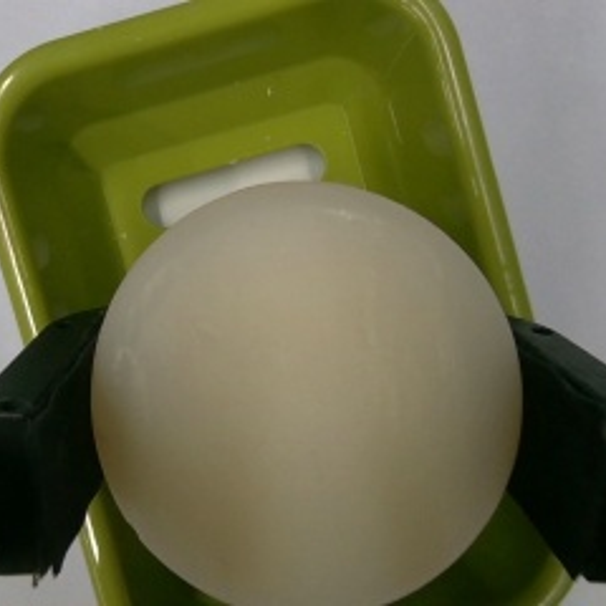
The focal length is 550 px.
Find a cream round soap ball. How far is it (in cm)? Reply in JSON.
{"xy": [309, 392], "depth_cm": 7.2}
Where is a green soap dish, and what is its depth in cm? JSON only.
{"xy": [215, 82], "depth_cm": 11.4}
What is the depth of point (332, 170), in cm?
12.7
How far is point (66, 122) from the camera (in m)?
0.112
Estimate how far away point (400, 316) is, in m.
0.073
